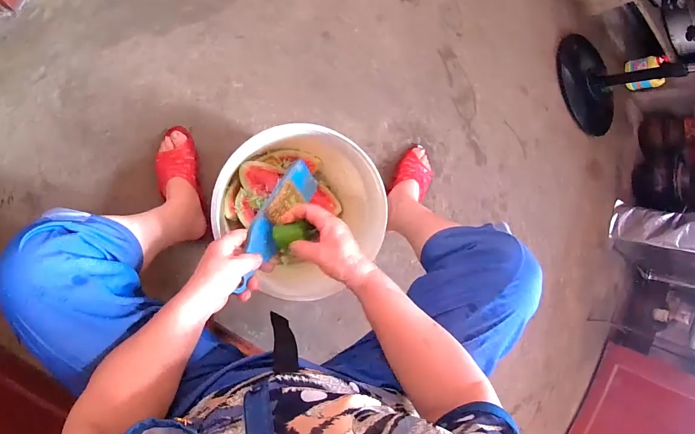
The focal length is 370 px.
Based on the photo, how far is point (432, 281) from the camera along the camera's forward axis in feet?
1.681

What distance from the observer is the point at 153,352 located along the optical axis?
1.050 ft

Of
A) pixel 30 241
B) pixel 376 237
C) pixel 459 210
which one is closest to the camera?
pixel 30 241

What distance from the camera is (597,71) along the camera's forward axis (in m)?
1.140

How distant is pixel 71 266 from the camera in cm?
30.5

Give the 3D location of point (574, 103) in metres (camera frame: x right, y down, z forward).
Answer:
(0.845, -0.407, 1.107)

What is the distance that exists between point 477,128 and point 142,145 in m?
0.836

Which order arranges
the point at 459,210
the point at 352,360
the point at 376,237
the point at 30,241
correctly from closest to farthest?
the point at 30,241
the point at 352,360
the point at 376,237
the point at 459,210

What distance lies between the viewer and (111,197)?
2.087ft

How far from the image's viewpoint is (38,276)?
0.268 metres

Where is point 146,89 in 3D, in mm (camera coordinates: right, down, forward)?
(-411, -271, 646)

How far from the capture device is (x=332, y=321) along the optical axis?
2.746ft

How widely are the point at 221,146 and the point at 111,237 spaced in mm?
366

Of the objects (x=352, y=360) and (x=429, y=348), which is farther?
(x=352, y=360)

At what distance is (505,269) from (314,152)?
438 mm

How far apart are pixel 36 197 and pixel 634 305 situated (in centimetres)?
232.8

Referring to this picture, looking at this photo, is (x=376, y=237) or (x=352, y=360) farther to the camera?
(x=376, y=237)

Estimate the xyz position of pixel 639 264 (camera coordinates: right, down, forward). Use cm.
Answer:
(142.5, 22.0, 133.2)

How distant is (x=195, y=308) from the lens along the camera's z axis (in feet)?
1.245

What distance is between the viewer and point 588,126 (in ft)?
3.753

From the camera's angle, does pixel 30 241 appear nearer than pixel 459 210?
Yes

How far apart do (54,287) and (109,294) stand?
6.6 cm

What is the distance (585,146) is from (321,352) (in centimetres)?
116.3
